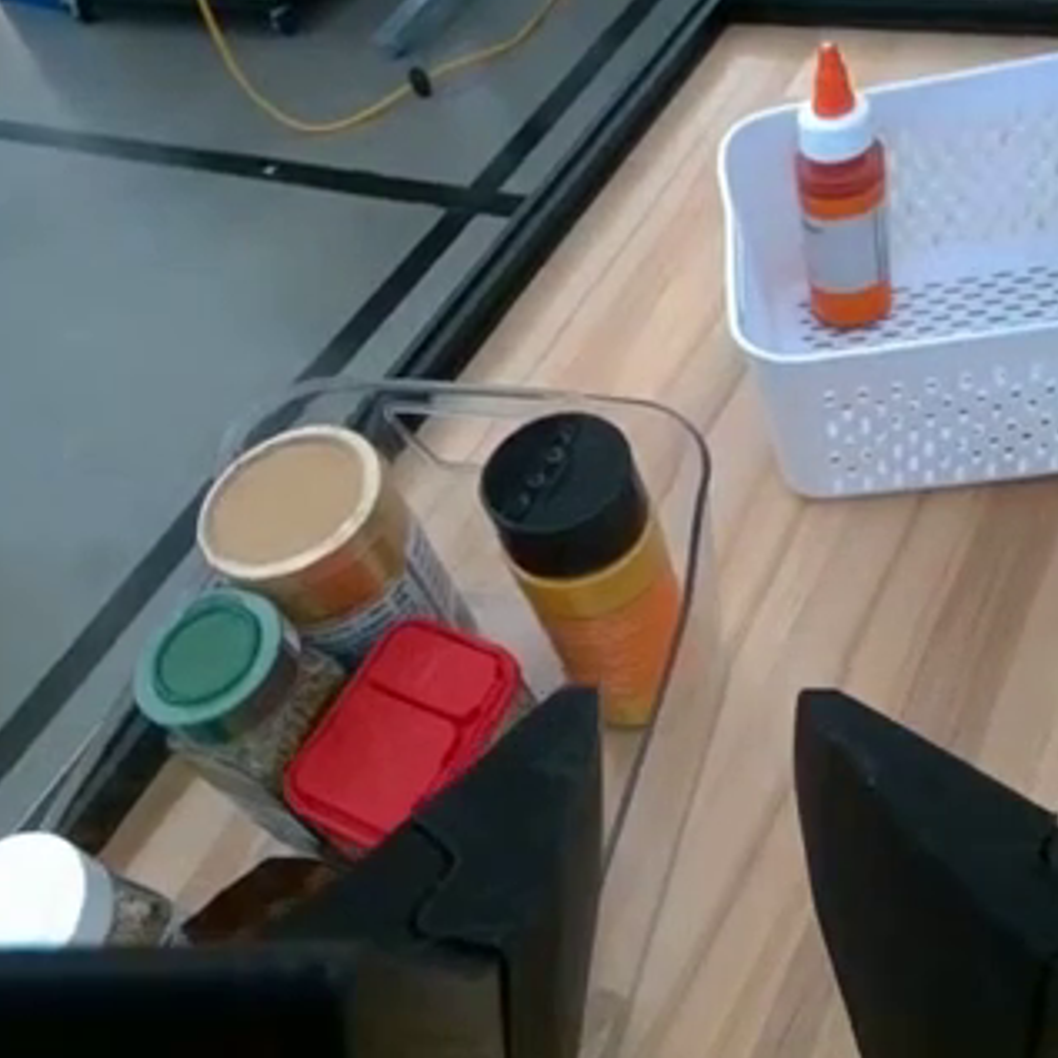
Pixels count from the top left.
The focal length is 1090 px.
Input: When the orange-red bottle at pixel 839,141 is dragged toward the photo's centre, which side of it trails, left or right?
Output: Right
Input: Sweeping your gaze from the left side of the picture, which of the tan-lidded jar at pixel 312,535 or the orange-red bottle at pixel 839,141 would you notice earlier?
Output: The tan-lidded jar
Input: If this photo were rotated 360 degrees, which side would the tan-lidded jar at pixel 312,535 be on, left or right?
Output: Left
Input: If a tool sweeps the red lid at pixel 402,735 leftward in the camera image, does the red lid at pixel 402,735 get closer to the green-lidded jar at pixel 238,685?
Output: Yes
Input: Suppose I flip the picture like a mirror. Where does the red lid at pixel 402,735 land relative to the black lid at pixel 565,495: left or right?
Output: Right
